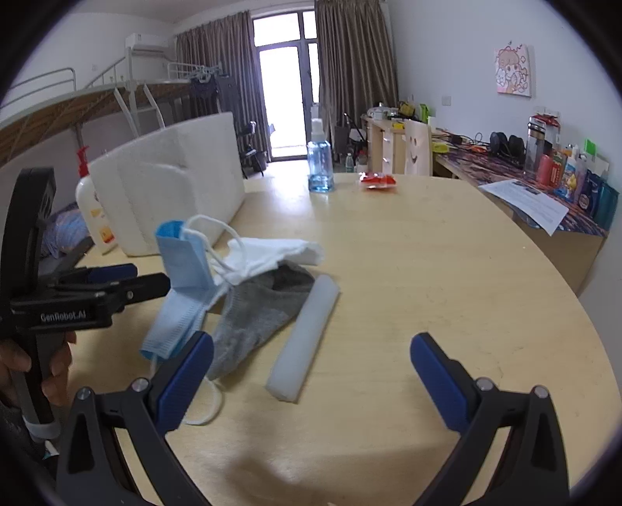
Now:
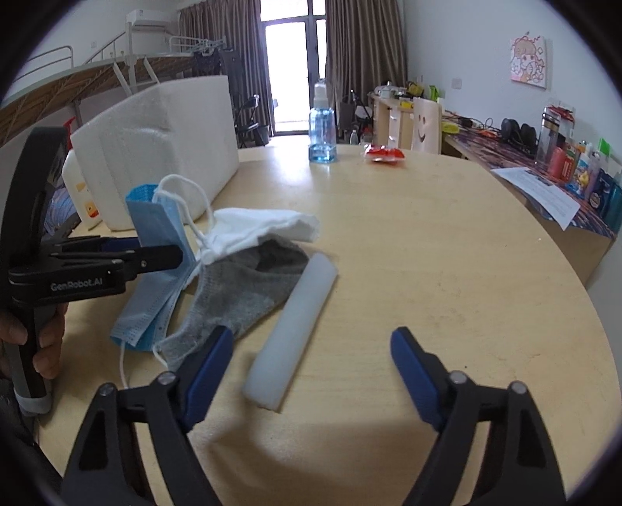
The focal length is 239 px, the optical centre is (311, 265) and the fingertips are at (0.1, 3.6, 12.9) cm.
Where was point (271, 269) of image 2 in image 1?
[283, 289]
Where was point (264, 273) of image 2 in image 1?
[279, 292]
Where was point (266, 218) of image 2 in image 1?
[279, 247]
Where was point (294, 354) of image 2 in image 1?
[308, 356]
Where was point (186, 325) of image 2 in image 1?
[218, 334]
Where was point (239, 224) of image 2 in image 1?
[253, 252]
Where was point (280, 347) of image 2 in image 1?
[296, 350]
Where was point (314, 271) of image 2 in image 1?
[320, 289]
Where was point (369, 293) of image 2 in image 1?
[367, 306]
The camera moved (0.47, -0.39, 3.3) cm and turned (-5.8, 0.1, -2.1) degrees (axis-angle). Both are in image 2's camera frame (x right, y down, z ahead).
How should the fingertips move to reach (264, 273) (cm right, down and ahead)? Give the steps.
In image 1: (279, 292)
Lens distortion: small
With the camera's turn undone = (279, 292) rotated by (5.8, -0.1, 2.1) degrees = (278, 267)
Shift in x = 278 - 264 = 14 px
Pixels from centre = 278 - 311 = -33 px
Depth = (focal length · move right - pixels from centre · move ahead) / shift = (239 · 0.47 - (-33) · 3.3) / 14 = (112.33 - (-108.9)) / 14 = 221.23 / 14 = 15.8 cm
Right of the camera = (x - centre x) · depth / focal length = (264 - 311) · 15.8 / 239 = -3.1 cm
Down from the camera = (y - centre y) · depth / focal length = (273 - 265) · 15.8 / 239 = 0.5 cm
From the fingertips = (right, down, depth) - fingertips = (-3.1, 0.5, 15.8) - (0.1, 3.6, 12.9) = (-3.2, -3.1, 2.9) cm
Would closing now pinch that exact spot? no
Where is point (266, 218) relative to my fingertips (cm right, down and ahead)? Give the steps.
In image 1: (279, 247)
Lens distortion: too large to triangulate
Estimated depth ≈ 14.0 cm
Right of the camera = (x - centre x) · depth / focal length = (266 - 311) · 14.0 / 239 = -2.6 cm
Down from the camera = (y - centre y) · depth / focal length = (218 - 265) · 14.0 / 239 = -2.8 cm
From the fingertips = (right, down, depth) - fingertips = (-2.6, -2.8, 14.0) - (0.1, 3.6, 12.9) = (-2.7, -6.4, 1.1) cm
Would closing now pinch that exact spot? no
